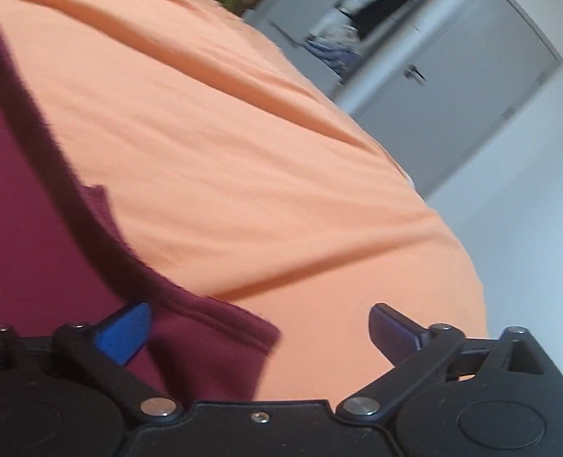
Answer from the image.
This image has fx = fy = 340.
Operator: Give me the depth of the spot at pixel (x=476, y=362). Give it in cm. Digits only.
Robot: 8.1
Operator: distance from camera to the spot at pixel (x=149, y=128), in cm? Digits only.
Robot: 25.8
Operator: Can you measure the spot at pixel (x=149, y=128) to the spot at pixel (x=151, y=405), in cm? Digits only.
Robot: 24.5
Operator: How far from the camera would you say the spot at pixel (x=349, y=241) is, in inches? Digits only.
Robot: 13.6
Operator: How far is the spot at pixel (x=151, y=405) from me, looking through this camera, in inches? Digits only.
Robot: 2.2
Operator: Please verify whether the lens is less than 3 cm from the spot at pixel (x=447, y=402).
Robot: Nope
